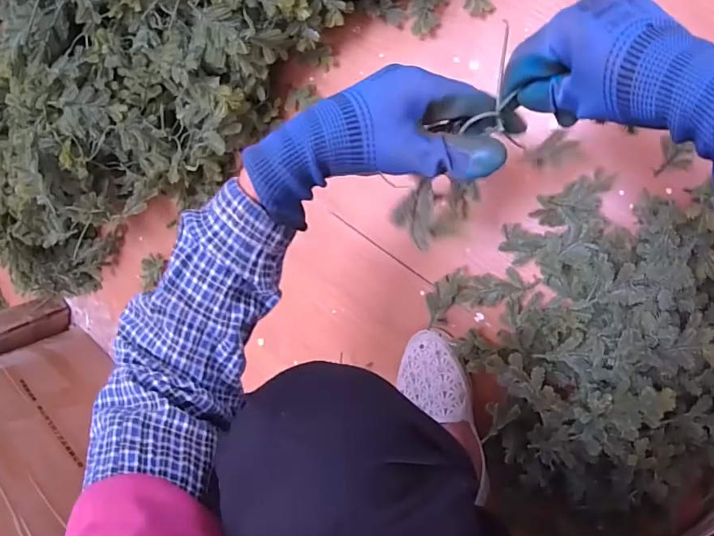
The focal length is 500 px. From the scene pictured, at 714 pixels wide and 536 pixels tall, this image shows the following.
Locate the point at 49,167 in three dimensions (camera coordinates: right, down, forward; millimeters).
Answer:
(-459, -139, 614)

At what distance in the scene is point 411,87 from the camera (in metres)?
0.28

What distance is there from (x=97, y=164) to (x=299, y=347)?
1.322 ft

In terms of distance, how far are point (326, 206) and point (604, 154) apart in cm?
35.0

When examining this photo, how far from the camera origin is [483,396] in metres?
0.58

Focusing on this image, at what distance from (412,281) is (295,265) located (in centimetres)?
17.4

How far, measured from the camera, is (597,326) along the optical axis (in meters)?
0.46

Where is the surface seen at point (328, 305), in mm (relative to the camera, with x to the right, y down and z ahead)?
(-38, 49, 665)

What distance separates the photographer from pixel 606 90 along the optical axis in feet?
0.67

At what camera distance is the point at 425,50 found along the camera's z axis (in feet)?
1.81

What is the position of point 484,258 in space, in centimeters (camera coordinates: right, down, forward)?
(14.4, -1.1, 55.1)

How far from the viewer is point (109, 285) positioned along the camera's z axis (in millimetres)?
923

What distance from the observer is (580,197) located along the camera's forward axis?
46.3cm

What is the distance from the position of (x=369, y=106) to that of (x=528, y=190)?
0.30 metres

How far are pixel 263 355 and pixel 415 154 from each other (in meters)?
0.52

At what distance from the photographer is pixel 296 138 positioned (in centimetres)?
28.4

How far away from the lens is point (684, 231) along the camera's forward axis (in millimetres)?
394

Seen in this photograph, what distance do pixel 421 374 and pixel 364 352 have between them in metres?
0.10
